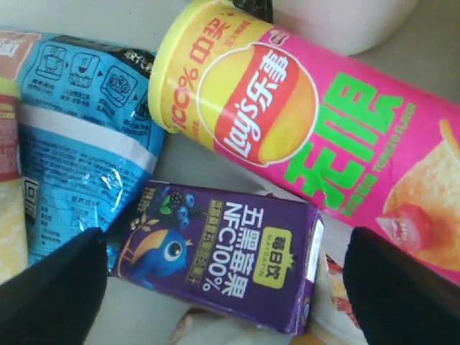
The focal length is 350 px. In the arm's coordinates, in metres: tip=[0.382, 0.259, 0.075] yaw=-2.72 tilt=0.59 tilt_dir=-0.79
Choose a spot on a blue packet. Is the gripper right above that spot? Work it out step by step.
Blue packet: pixel (80, 137)
Going straight down, the gripper lands at: (240, 247)
Gap right in the image ≈ -0.079 m
Gap up in the image ≈ 0.050 m
Image right, in the arm's axes = (cos(yaw), sin(yaw)) = (cos(-2.72), sin(-2.72)) = (-0.912, -0.409)
Image up, in the arm's axes = (-sin(yaw), cos(yaw)) = (0.409, -0.912)
Move = gap right × image right + gap up × image up = -0.079 × (-0.912, -0.409) + 0.050 × (0.409, -0.912) = (0.092, -0.013) m
Goal = tip + move = (0.382, 0.259) + (0.092, -0.013) = (0.474, 0.246) m
Length of the move = √(0.092² + (-0.013)²) = 0.093 m
Lined up (within 0.02 m)? 0.093 ≥ 0.02, so no
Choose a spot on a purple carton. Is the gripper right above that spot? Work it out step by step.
Purple carton: pixel (216, 262)
Going straight down, the gripper lands at: (240, 247)
Gap right in the image ≈ -0.010 m
Gap up in the image ≈ -0.006 m
Image right, in the arm's axes = (cos(yaw), sin(yaw)) = (cos(-2.72), sin(-2.72)) = (-0.912, -0.409)
Image up, in the arm's axes = (-sin(yaw), cos(yaw)) = (0.409, -0.912)
Move = gap right × image right + gap up × image up = -0.010 × (-0.912, -0.409) + (-0.006) × (0.409, -0.912) = (0.007, 0.010) m
Goal = tip + move = (0.382, 0.259) + (0.007, 0.010) = (0.389, 0.269) m
Length of the move = √(0.007² + 0.010²) = 0.012 m
Lined up (within 0.02 m)? 0.012 < 0.02, so yes
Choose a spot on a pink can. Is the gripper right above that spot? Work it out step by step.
Pink can: pixel (323, 137)
Going straight down, the gripper lands at: (240, 247)
Gap right in the image ≈ 0.034 m
Gap up in the image ≈ 0.042 m
Image right, in the arm's axes = (cos(yaw), sin(yaw)) = (cos(-2.72), sin(-2.72)) = (-0.912, -0.409)
Image up, in the arm's axes = (-sin(yaw), cos(yaw)) = (0.409, -0.912)
Move = gap right × image right + gap up × image up = 0.034 × (-0.912, -0.409) + 0.042 × (0.409, -0.912) = (-0.014, -0.052) m
Goal = tip + move = (0.382, 0.259) + (-0.014, -0.052) = (0.368, 0.207) m
Length of the move = √((-0.014)² + (-0.052)²) = 0.054 m
Lined up (within 0.02 m)? 0.054 ≥ 0.02, so no
